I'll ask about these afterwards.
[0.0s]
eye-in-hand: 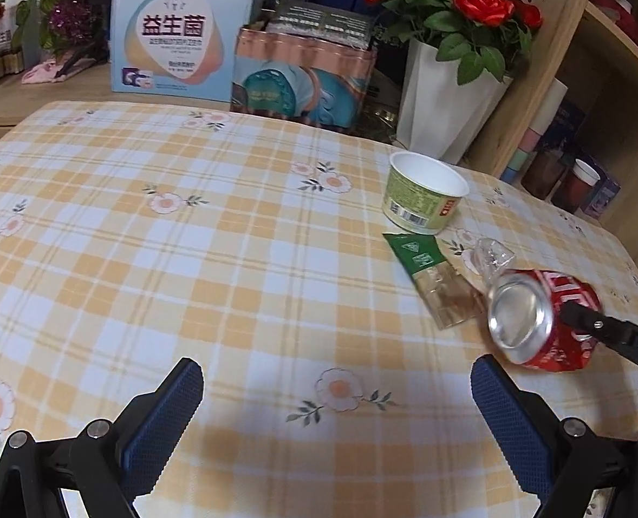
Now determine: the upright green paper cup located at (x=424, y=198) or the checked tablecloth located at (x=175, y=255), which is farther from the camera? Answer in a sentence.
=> Ranking the upright green paper cup located at (x=424, y=198) and the checked tablecloth located at (x=175, y=255) by depth, the farther comes out as the upright green paper cup.
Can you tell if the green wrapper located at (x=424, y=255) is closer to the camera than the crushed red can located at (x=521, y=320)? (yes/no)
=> No.
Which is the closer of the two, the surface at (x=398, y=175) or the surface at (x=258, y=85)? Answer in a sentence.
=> Between the surface at (x=398, y=175) and the surface at (x=258, y=85), the one closer to the camera is the surface at (x=398, y=175).
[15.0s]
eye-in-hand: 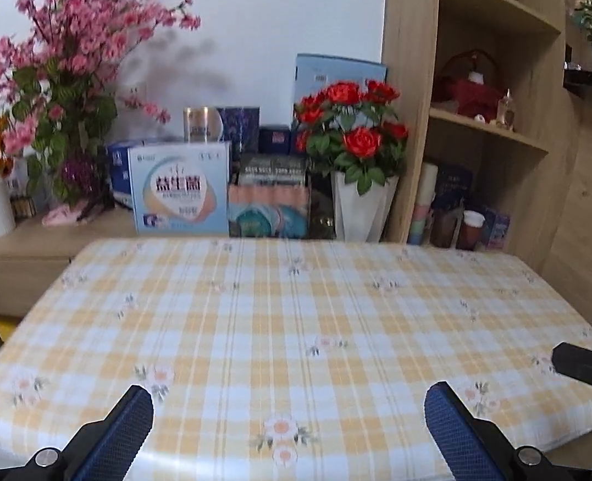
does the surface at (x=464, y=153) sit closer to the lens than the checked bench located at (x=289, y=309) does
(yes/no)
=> No.
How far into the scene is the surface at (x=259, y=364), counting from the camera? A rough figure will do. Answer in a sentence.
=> From the viewpoint of this photo, the surface at (x=259, y=364) is 43 centimetres away.
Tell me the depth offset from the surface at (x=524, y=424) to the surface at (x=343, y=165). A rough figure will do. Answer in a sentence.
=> The range offset of the surface at (x=343, y=165) beyond the surface at (x=524, y=424) is 41 centimetres.
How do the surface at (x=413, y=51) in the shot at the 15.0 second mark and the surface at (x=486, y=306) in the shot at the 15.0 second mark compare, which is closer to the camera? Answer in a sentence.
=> Checking the surface at (x=413, y=51) in the shot at the 15.0 second mark against the surface at (x=486, y=306) in the shot at the 15.0 second mark, the one with less depth is the surface at (x=486, y=306) in the shot at the 15.0 second mark.
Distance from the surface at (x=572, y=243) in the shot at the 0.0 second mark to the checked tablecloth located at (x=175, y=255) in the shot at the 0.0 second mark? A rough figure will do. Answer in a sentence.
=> In the real scene, the checked tablecloth located at (x=175, y=255) in the shot at the 0.0 second mark and the surface at (x=572, y=243) in the shot at the 0.0 second mark are separated by 55 centimetres, point to point.
